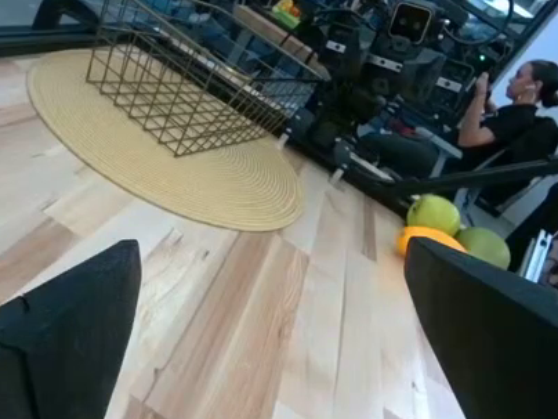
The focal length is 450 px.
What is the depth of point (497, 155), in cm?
237.9
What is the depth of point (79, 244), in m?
0.326
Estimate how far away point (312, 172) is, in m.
0.700
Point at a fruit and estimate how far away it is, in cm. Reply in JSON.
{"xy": [431, 213], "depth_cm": 67.4}
